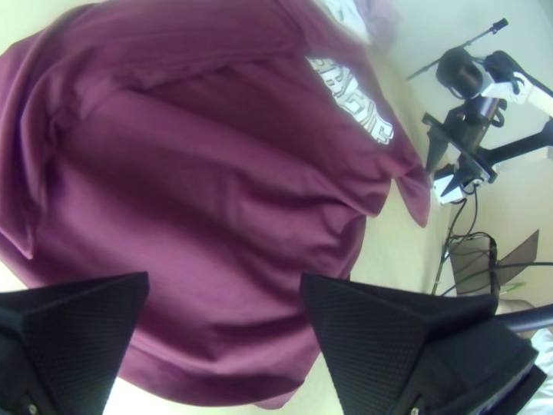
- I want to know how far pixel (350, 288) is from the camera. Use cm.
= 7.9
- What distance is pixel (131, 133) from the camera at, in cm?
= 15.4
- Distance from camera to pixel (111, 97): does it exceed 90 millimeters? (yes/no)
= yes
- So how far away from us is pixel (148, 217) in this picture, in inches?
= 5.6
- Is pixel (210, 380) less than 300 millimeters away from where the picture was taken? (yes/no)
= yes
